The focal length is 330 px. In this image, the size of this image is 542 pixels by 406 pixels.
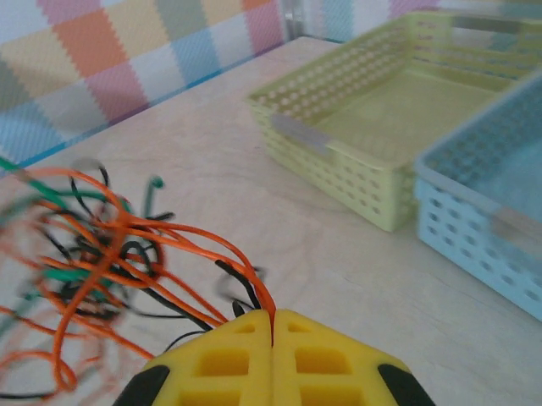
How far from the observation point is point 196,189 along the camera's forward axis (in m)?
0.401

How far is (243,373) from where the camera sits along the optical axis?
0.070 m

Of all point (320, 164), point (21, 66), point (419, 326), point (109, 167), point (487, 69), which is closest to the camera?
point (419, 326)

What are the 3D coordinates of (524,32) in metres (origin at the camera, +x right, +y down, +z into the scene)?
(0.280, -0.187, 0.360)

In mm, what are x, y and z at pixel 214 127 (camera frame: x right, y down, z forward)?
(-79, -117, 505)

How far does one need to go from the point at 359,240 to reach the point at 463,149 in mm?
110

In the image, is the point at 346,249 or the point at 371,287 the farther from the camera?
the point at 346,249

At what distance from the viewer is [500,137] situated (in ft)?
0.921

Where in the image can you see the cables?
(93,245)

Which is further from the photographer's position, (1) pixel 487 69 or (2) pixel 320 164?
(1) pixel 487 69

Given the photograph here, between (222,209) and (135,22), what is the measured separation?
1.444 ft

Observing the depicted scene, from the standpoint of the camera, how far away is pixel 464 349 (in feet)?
0.703

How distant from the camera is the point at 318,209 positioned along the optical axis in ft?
1.095

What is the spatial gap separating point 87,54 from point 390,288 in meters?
0.609

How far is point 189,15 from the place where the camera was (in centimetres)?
63.3

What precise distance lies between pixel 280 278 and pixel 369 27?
0.538m

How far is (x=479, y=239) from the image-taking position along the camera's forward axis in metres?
0.217

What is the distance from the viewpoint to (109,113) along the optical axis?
63.9 centimetres
